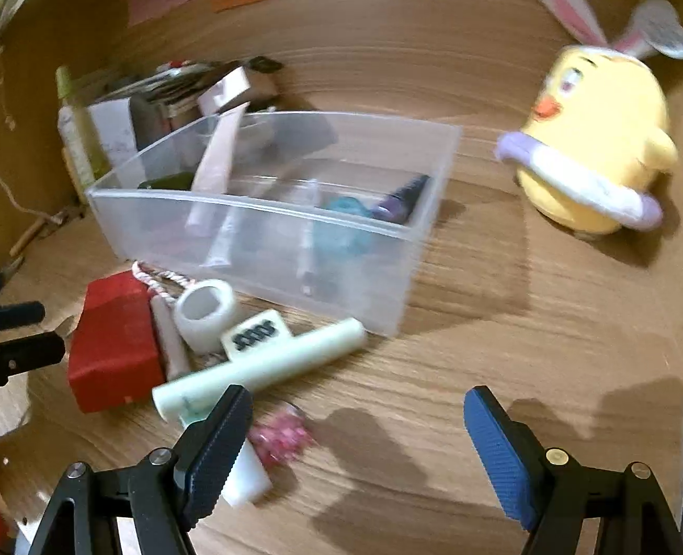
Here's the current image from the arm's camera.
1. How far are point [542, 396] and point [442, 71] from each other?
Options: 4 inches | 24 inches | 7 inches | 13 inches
13 inches
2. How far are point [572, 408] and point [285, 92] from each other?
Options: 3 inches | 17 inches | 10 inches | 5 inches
17 inches
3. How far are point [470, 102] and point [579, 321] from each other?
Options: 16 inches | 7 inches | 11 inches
11 inches
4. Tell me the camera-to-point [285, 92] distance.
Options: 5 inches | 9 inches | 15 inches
15 inches
